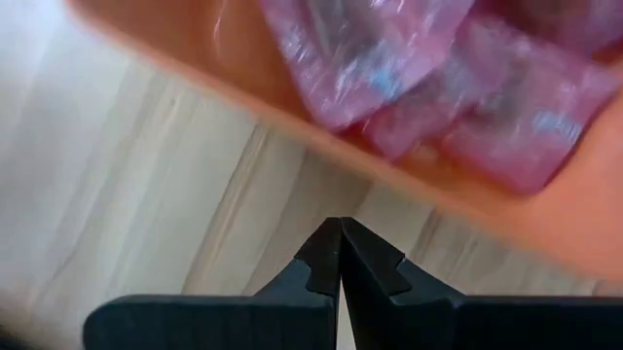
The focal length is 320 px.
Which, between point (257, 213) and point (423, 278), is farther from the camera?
point (257, 213)

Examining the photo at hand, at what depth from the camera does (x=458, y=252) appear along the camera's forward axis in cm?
16.1

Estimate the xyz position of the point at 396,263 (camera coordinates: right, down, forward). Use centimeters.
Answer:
(1.9, 1.9, 7.1)

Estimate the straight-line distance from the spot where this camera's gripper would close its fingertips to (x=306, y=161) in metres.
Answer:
0.063

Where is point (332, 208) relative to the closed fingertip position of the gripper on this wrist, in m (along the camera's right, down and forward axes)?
(0.000, -0.003, 0.055)

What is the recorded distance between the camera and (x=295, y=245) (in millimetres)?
166

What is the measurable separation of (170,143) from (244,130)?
0.041m

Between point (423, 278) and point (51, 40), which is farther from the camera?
point (51, 40)

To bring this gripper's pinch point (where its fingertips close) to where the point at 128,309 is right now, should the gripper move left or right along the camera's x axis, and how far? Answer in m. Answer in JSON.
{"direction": "left", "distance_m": 0.031}

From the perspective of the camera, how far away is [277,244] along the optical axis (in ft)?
0.548

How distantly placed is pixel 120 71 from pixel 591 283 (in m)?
0.268

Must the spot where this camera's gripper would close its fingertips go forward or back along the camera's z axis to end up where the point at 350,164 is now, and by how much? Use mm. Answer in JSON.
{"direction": "forward", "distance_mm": 51}

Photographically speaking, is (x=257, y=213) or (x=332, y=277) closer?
(x=332, y=277)

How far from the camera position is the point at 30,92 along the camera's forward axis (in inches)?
6.79

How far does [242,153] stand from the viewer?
0.547ft

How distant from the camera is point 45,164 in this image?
17.3 cm

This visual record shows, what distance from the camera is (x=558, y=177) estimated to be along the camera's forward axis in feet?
0.509

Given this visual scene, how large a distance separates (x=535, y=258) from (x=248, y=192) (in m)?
0.151

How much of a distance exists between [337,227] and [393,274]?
0.030 m

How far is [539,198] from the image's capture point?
0.156 meters

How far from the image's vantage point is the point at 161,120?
0.554 ft

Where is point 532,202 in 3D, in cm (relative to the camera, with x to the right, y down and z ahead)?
(11.0, 1.2, 15.6)

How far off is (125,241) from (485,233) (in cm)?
19.1

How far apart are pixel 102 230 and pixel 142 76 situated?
8.8 cm

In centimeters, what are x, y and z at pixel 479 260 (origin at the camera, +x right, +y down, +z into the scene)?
(8.5, 4.2, 16.1)
